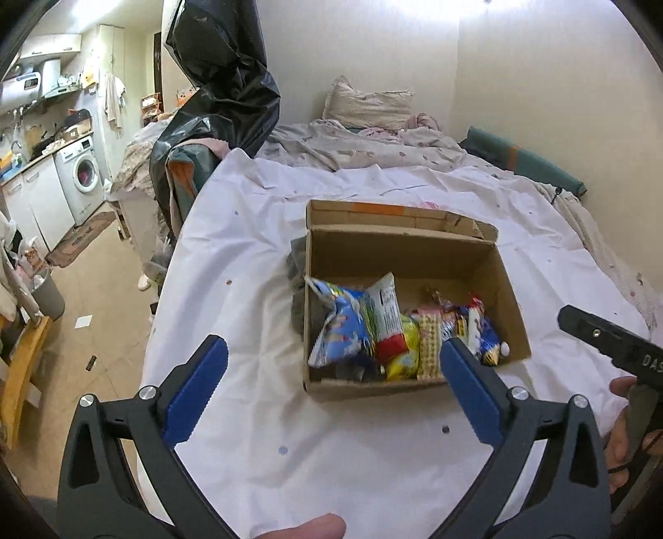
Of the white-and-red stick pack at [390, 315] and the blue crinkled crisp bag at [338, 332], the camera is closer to the blue crinkled crisp bag.
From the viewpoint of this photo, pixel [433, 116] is 60.1 in away.
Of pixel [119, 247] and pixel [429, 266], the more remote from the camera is pixel [119, 247].
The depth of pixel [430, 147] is 41.3 in.
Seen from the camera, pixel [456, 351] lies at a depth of 3.7 in.
